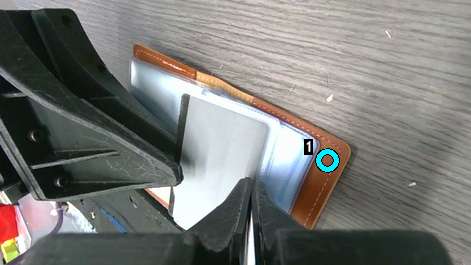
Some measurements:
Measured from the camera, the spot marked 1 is 12.8 cm away.
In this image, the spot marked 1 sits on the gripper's right.
